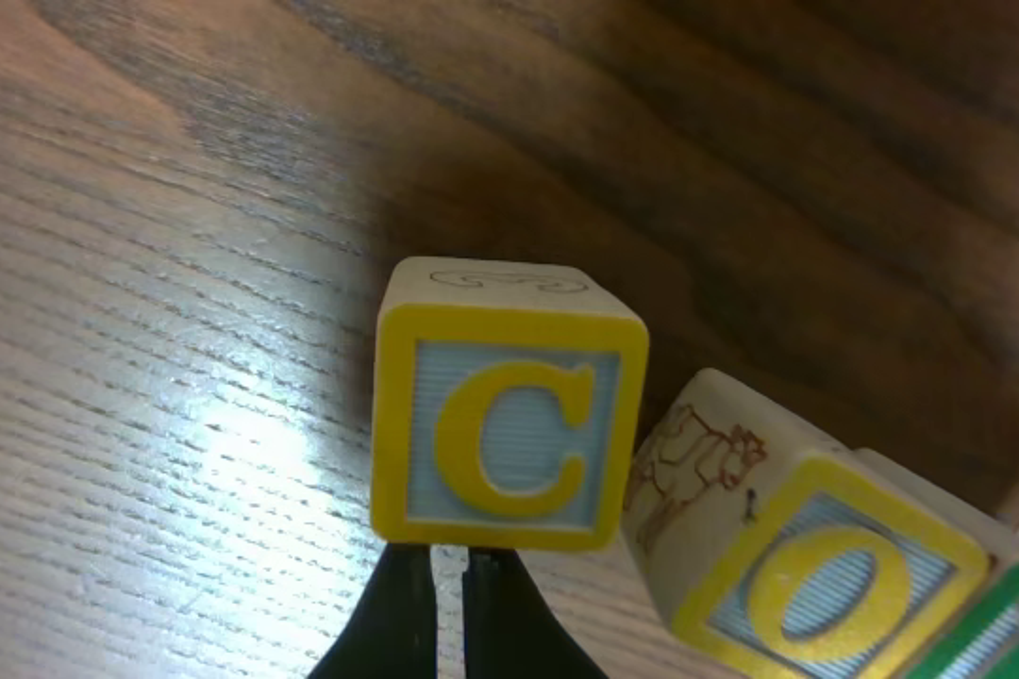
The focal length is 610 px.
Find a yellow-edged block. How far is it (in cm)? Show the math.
Pixel: (510, 347)
Edges: (373, 397), (637, 411)
Apparent size = sqrt((637 - 373)**2 + (411 - 397)**2) = 264 px
Physical size ~ 2.9 cm
Distance from the camera = focal length * physical size / apparent size = 610 * 2.9 / 264 = 6.7 cm
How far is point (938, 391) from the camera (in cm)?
9.9
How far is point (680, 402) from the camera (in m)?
0.097
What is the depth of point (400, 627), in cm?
6.2
